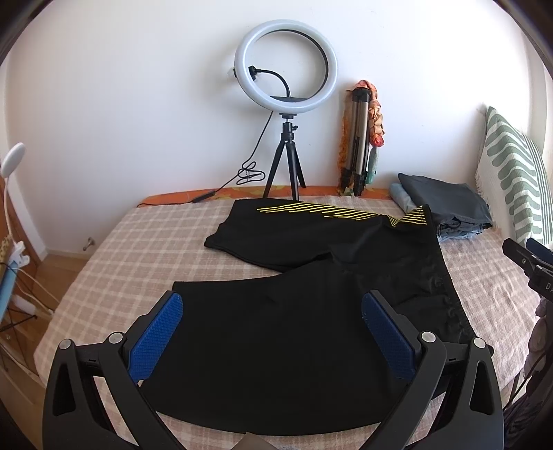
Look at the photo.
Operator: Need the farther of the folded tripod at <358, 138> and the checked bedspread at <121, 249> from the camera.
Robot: The folded tripod.
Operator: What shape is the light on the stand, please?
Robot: It is shaped like a ring, with an open centre.
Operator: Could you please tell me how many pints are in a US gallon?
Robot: There are eight US pints in a US gallon.
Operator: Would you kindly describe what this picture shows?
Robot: A gripper with blue pads reaches over a bed where a black garment is spread out, with a ring light on a stand and other items near the wall behind it.
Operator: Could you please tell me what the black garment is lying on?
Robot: On the bed
